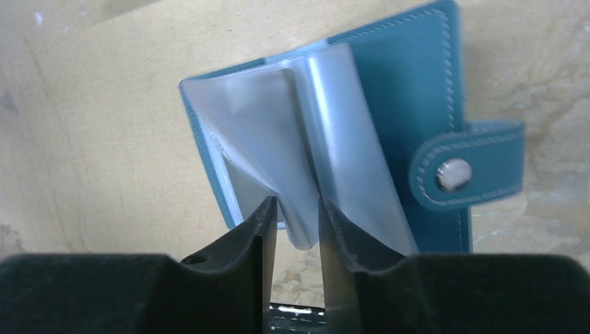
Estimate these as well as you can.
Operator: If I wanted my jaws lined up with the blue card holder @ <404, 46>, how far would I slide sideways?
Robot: Right: 5 cm.
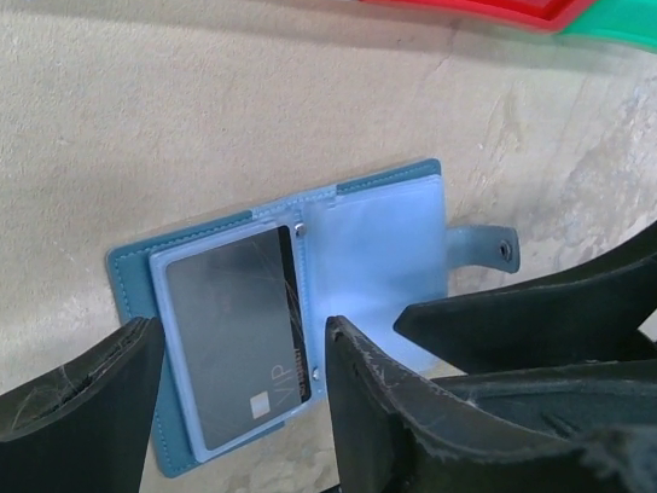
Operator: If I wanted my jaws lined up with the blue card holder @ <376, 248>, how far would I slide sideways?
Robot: Right: 6 cm.
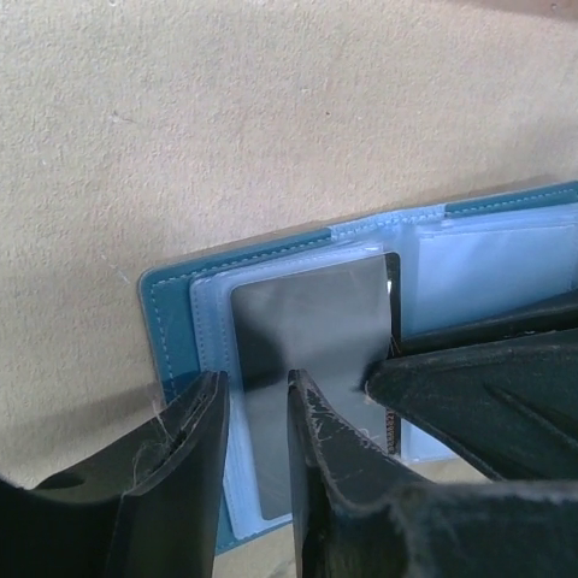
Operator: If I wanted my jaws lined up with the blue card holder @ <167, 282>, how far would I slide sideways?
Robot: Left: 2 cm.
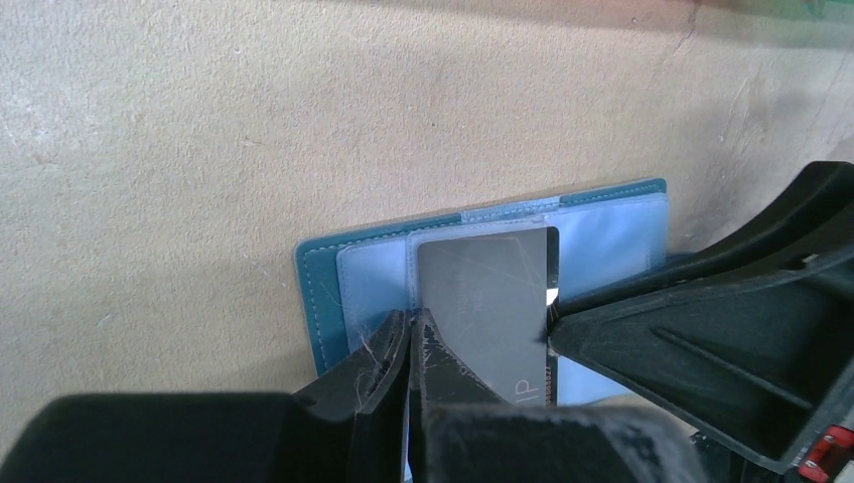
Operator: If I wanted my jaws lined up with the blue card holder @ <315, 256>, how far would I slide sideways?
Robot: Left: 3 cm.
